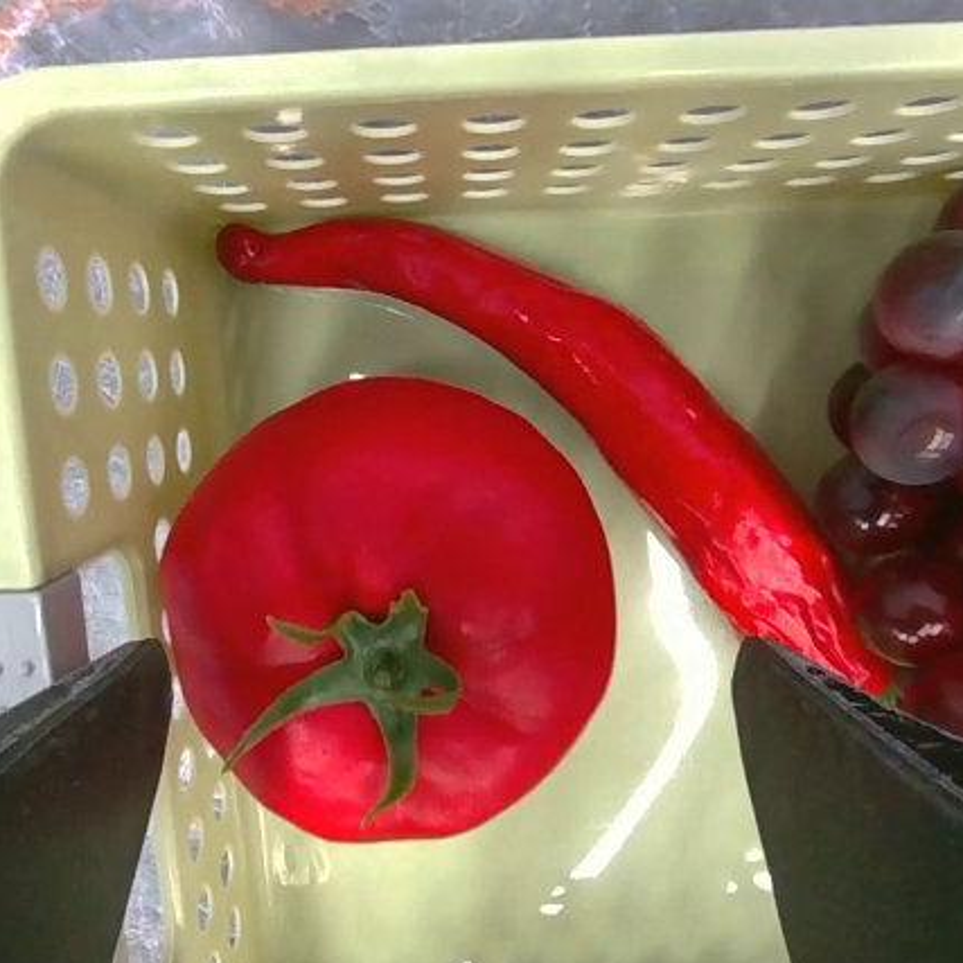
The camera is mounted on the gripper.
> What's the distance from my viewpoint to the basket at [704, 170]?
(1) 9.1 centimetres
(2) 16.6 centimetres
2
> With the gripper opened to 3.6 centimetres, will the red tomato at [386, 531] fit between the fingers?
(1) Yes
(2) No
2
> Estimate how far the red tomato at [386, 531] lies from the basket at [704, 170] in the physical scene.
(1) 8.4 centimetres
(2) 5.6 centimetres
1
